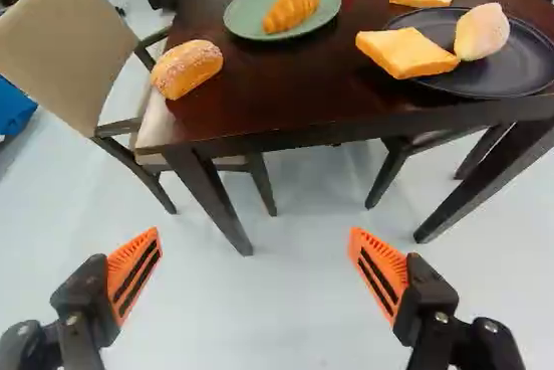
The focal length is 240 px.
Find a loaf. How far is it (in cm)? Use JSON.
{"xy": [187, 67], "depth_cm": 40.4}
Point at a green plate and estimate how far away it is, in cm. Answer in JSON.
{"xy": [245, 18], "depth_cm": 53.1}
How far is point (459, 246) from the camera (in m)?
0.894
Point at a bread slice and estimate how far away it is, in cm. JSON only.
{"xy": [405, 52], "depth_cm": 35.0}
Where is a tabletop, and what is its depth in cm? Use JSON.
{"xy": [274, 87], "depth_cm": 40.7}
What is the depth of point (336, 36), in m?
0.459
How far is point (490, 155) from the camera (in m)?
0.533
